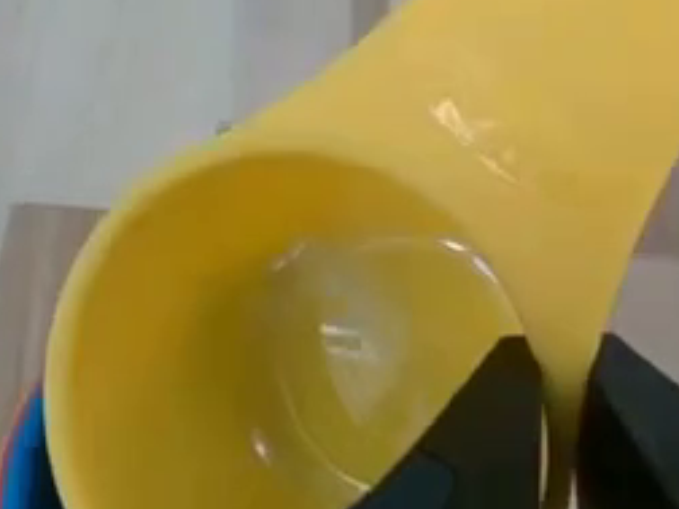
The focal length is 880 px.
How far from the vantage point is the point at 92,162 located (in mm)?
223

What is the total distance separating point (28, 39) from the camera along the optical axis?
0.237 metres

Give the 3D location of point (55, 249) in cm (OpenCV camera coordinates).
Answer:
(-6.4, -0.1, 21.2)

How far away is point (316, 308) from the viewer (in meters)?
0.124

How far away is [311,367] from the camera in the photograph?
0.124 metres

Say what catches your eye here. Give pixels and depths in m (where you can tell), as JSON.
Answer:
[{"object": "yellow measuring cup", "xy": [297, 356], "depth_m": 0.124}, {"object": "handle begins", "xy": [534, 319]}]

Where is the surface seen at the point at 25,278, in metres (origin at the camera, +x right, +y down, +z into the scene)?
(-0.069, 0.005, 0.209)

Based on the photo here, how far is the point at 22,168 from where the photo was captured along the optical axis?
22.1 cm

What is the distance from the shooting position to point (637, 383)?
8.5cm

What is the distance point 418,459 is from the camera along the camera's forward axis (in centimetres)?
7.2

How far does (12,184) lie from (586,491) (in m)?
0.173

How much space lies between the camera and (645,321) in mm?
214
